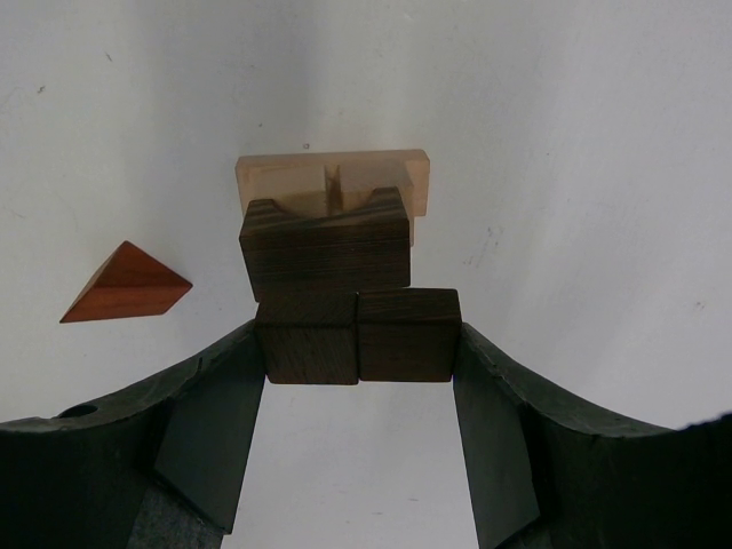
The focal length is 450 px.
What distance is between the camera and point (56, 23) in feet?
0.576

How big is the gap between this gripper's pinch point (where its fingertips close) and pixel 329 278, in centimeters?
2.6

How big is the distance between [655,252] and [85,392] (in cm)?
37.3

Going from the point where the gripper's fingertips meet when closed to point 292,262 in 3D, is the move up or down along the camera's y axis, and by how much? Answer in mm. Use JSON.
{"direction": "up", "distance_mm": 22}

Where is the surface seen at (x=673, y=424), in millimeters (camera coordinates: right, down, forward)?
(257, 132, 383)

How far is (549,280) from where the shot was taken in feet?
0.907

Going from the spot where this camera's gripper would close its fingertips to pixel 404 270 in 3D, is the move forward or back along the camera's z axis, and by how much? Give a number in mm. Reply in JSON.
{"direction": "forward", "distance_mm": 19}

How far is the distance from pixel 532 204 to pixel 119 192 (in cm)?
21.2

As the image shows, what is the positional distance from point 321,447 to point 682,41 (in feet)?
1.101

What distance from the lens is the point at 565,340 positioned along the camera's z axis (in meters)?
0.308

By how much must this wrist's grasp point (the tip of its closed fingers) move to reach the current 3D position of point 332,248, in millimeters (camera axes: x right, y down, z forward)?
(-10, -27, 11)

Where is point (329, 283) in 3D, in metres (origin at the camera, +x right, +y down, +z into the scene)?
(-0.017, 0.004, 0.168)

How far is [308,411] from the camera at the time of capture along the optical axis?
1.054 feet

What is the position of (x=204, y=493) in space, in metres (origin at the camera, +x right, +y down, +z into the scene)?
(-0.036, 0.047, 0.094)

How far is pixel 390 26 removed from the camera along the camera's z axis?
7.43 inches

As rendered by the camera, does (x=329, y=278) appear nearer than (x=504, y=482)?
No

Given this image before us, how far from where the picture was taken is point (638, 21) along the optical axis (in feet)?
0.649

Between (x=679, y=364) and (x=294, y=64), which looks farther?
(x=679, y=364)

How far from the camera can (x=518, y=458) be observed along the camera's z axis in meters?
0.076

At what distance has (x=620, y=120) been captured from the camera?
22.3cm

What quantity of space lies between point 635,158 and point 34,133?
0.292 metres

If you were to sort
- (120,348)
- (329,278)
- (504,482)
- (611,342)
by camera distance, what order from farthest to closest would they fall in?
(611,342) → (120,348) → (329,278) → (504,482)

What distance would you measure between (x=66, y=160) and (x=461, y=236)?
19.9cm

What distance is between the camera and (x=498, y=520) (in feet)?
0.295

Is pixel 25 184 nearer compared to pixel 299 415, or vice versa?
pixel 25 184

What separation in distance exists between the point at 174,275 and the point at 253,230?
0.111m

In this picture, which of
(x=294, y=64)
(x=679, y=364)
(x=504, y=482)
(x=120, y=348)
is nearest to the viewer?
(x=504, y=482)
